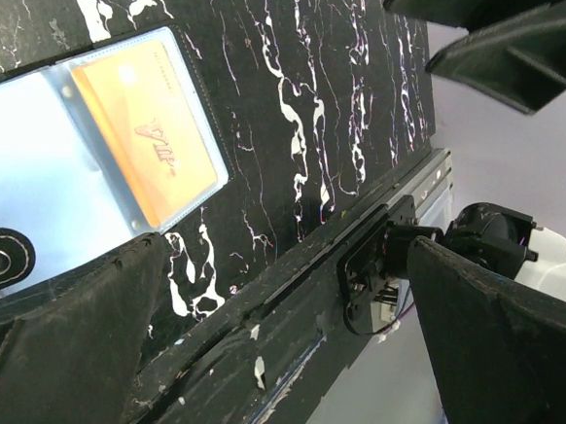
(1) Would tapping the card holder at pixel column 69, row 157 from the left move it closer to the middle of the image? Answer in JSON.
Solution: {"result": "yes"}
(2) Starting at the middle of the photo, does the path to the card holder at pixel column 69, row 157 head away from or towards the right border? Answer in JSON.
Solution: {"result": "away from"}
